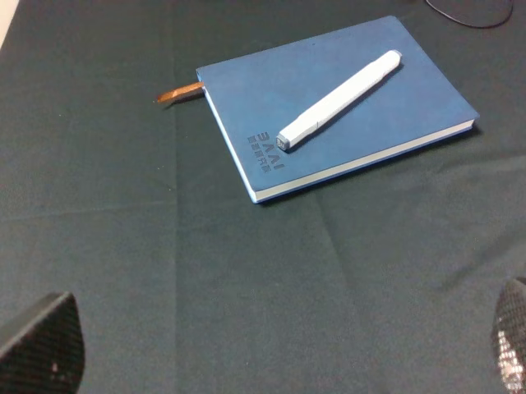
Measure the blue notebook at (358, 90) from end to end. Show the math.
Real size ≈ 20.7 cm
Endpoints: (224, 136), (435, 65)
Size in pixels = √((435 − 224)² + (136 − 65)²) = 223 px
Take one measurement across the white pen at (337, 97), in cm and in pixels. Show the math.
Real size ≈ 1.8 cm
Endpoints: (332, 91), (345, 107)
Size in pixels = √((345 − 332)² + (107 − 91)²) = 21 px
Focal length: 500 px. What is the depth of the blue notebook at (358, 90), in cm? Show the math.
Depth = focal length × real size ÷ size in pixels = 500 × 20.7 ÷ 223 = 46.4 cm
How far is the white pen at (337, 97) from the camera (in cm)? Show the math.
Depth = focal length × real size ÷ size in pixels = 500 × 1.8 ÷ 21 = 42.9 cm
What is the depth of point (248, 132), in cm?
41.8
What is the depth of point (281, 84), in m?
0.450
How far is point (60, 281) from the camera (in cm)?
36.3
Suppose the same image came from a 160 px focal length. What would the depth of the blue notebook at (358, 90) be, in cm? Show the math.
Depth = focal length × real size ÷ size in pixels = 160 × 20.7 ÷ 223 = 14.9 cm
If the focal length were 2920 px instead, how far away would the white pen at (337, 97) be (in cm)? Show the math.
Depth = focal length × real size ÷ size in pixels = 2920 × 1.8 ÷ 21 = 250.3 cm
